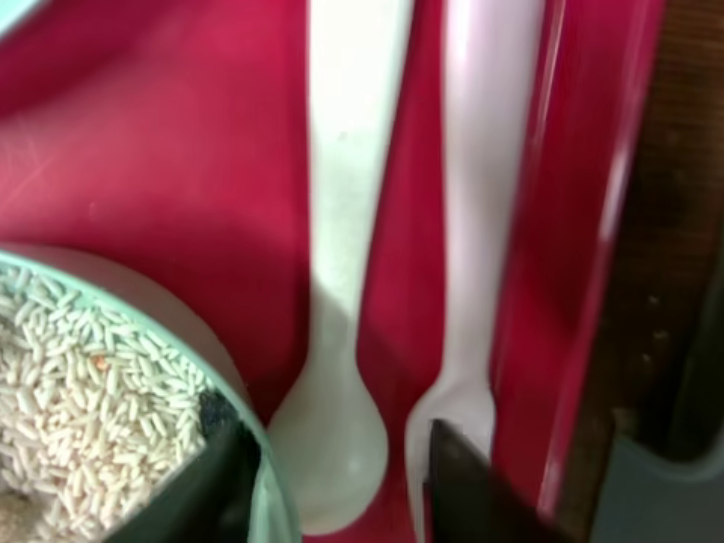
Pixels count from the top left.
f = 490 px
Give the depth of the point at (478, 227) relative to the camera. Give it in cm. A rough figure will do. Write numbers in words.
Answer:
twelve centimetres
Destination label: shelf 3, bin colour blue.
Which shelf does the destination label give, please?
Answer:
Shelf 3
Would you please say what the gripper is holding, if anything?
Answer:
Nothing, as far as can be seen
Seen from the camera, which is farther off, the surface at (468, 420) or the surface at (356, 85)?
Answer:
the surface at (468, 420)
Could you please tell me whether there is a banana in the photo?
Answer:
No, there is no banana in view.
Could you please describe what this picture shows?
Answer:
A bowl of rice-like grains with a pale green rim sits beside two white utensils on a glossy red tray, with a dark brown surface to the right.
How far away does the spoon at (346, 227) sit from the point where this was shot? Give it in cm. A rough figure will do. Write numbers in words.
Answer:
eleven centimetres
